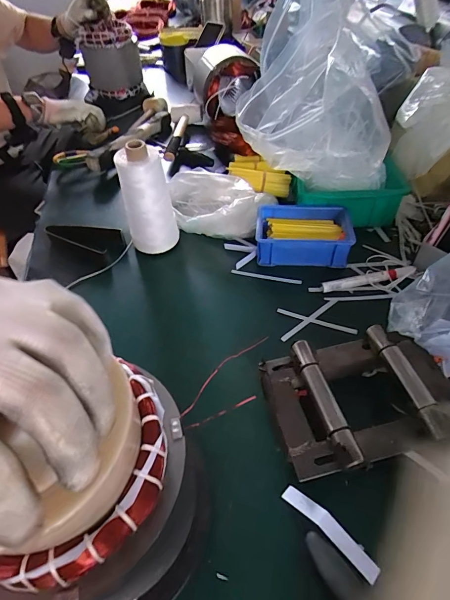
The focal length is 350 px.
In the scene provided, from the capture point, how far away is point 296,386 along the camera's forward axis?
1.374 feet

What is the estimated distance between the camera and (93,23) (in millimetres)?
912

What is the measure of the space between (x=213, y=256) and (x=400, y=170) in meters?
0.344

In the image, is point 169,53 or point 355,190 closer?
point 355,190

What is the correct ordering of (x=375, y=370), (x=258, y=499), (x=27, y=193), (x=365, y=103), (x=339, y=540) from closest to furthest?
(x=339, y=540)
(x=258, y=499)
(x=375, y=370)
(x=365, y=103)
(x=27, y=193)

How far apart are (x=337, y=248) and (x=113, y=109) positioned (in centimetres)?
84.0

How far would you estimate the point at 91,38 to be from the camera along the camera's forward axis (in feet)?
2.998

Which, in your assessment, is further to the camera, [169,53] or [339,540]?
[169,53]

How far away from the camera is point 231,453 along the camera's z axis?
14.60 inches

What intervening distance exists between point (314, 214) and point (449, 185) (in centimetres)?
21.9

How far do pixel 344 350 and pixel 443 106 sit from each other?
383mm

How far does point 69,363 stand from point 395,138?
603 mm

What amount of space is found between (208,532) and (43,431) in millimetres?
262

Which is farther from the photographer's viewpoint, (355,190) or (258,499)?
(355,190)

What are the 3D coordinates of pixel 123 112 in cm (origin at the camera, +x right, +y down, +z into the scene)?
(-28.4, -52.5, 99.5)

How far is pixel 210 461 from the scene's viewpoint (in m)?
0.367

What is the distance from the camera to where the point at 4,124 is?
0.805 meters

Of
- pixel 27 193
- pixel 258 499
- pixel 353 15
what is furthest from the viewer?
pixel 27 193

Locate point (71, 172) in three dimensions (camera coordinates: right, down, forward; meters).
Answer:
(-0.336, -0.280, 0.776)

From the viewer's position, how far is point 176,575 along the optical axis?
0.309m

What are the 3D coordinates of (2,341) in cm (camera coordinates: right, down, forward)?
(-8.9, 1.7, 14.2)

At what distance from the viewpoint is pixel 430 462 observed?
0.338 m

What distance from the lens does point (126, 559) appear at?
0.678 feet
